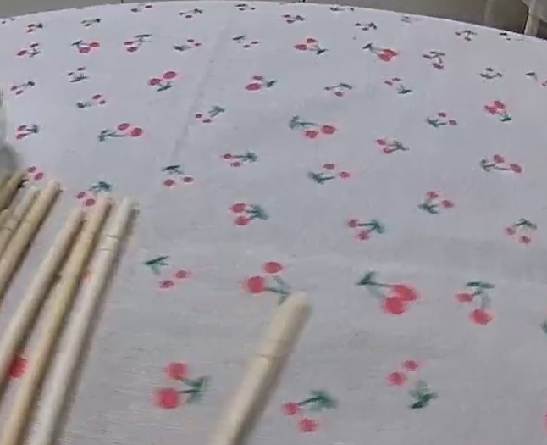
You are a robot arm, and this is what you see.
How much distance separates the camera from pixel x=141, y=1, in mm? No need to be exact. Answer in a sentence.
=> The depth at pixel x=141, y=1 is 1017 millimetres.
Give the depth of pixel x=491, y=342 relative to the camera. In mm, please. No need to be exact. Answer in a sentence.
=> From the lens, pixel x=491, y=342 is about 145 millimetres away.
In this photo, does pixel x=475, y=320 lie less than 400 millimetres from the point the shot was taken from? (yes/no)
=> Yes
How far off is pixel x=410, y=130 from whoever took this picture, in mm? No need to be exact. Answer in a sentence.
=> In camera coordinates, pixel x=410, y=130 has a depth of 215 millimetres.
